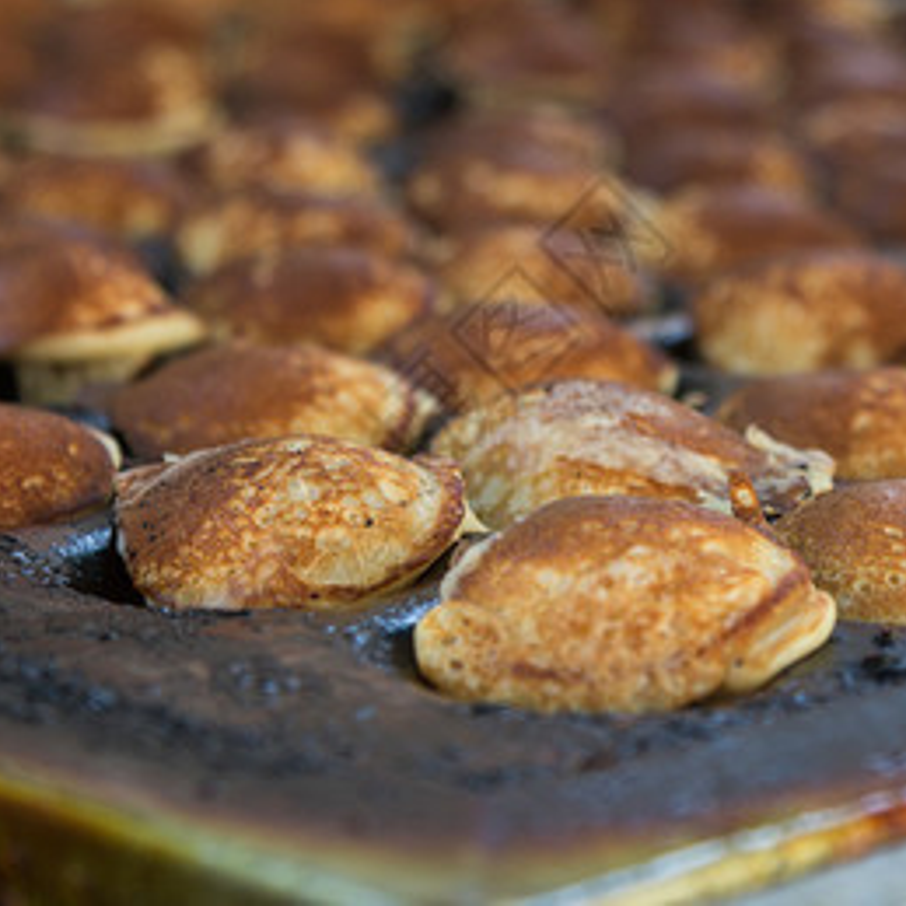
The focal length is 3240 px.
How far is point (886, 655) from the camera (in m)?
0.347
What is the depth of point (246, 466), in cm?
38.1
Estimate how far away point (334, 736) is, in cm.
32.9
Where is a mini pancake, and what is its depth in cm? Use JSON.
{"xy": [620, 610], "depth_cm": 34.2}
